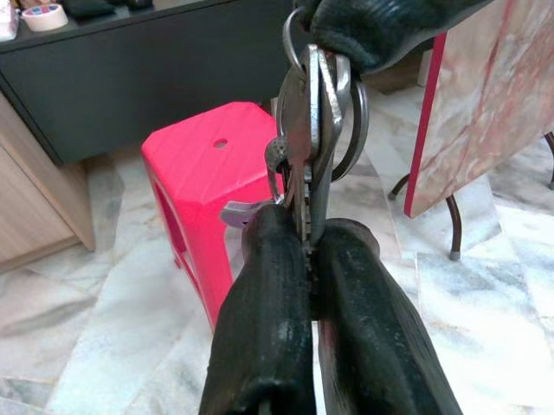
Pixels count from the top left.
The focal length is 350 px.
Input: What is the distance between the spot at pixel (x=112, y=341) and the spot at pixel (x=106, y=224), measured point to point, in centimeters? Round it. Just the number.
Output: 43
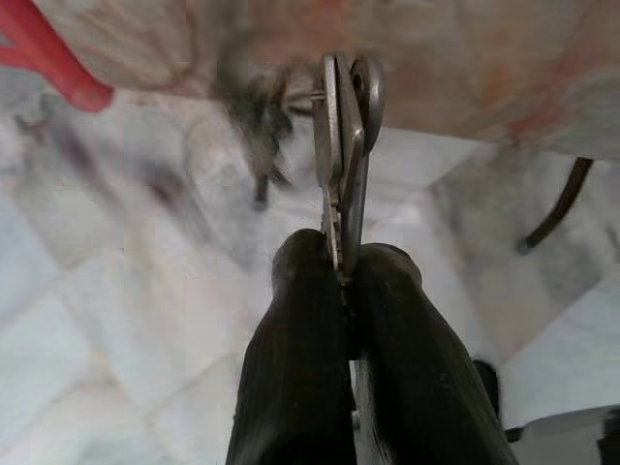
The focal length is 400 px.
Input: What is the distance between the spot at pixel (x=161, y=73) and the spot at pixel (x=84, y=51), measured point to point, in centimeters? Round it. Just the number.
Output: 8
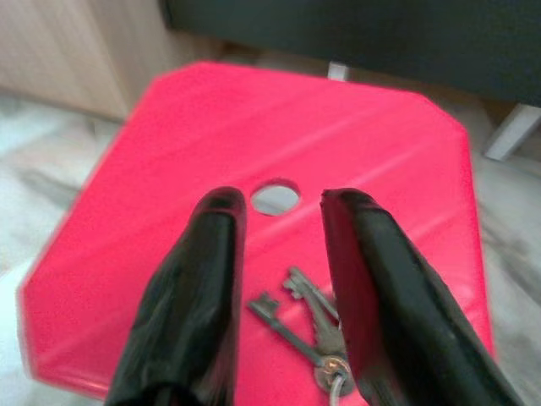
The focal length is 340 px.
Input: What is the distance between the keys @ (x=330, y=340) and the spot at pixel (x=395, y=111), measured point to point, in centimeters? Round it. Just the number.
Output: 19
